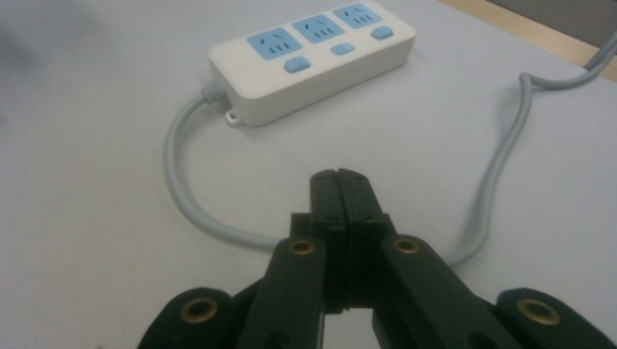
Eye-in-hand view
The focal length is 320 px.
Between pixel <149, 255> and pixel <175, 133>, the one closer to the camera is pixel <149, 255>.
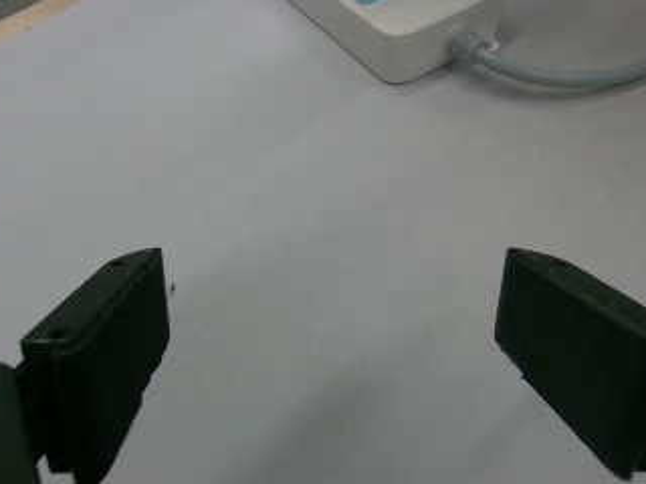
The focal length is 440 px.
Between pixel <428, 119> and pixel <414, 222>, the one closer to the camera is pixel <414, 222>.
